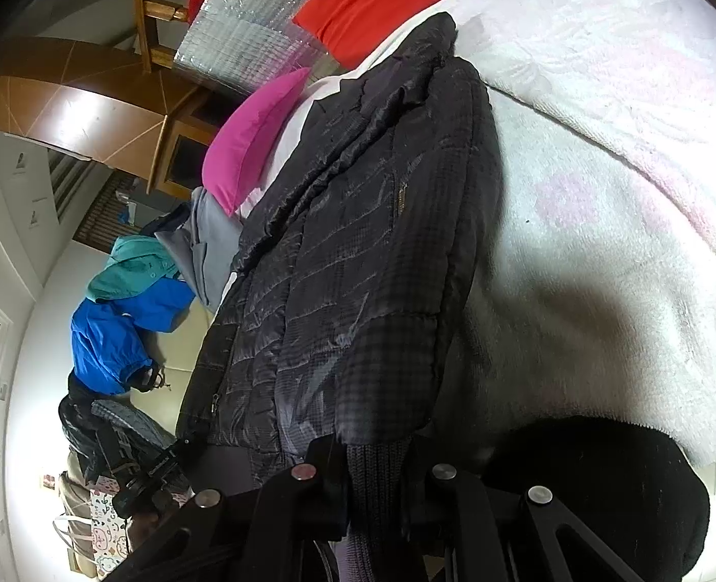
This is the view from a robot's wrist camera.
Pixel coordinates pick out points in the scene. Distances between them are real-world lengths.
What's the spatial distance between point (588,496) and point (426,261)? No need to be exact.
approx. 11 centimeters
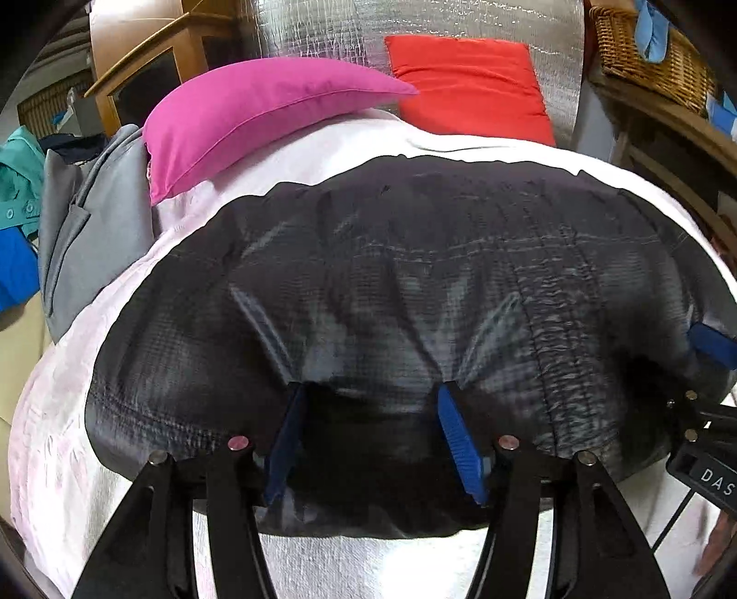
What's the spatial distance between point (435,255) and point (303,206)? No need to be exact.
approx. 10 centimeters
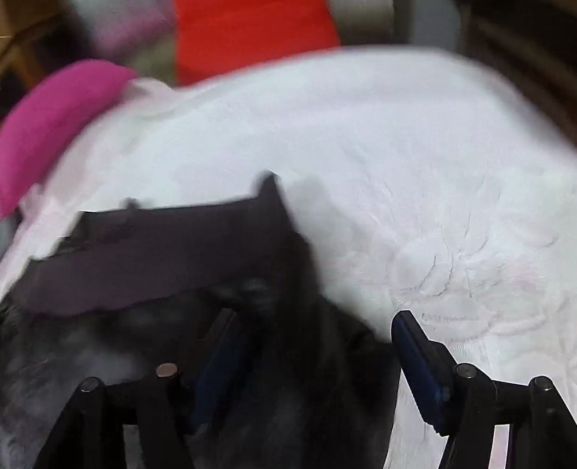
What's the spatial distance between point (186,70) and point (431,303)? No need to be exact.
approx. 67 centimeters
